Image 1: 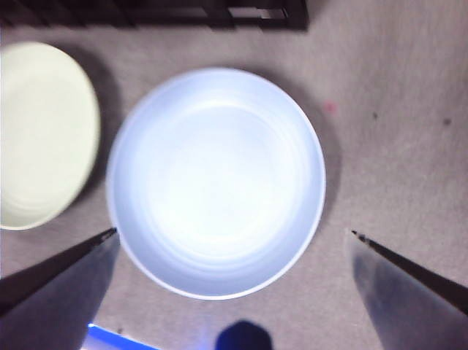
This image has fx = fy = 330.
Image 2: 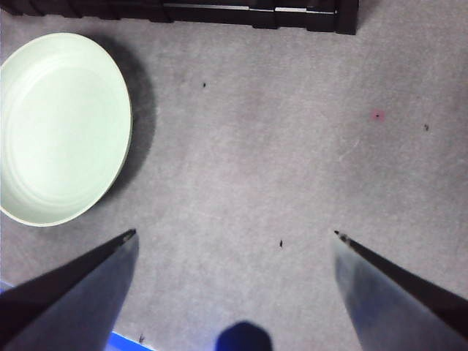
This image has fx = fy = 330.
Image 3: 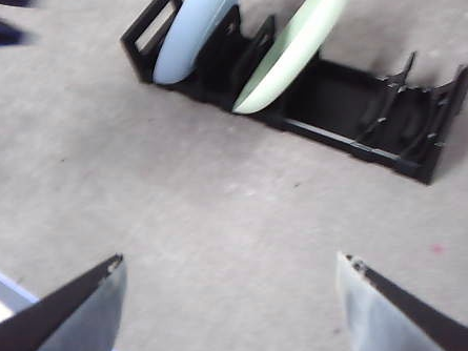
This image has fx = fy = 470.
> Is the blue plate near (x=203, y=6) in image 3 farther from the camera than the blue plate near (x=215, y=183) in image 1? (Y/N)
Y
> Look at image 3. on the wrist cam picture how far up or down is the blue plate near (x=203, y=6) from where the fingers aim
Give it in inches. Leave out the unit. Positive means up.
2
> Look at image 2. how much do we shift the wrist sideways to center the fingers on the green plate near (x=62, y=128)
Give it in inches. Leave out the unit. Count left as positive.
8
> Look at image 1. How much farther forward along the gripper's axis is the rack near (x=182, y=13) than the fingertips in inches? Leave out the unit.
9
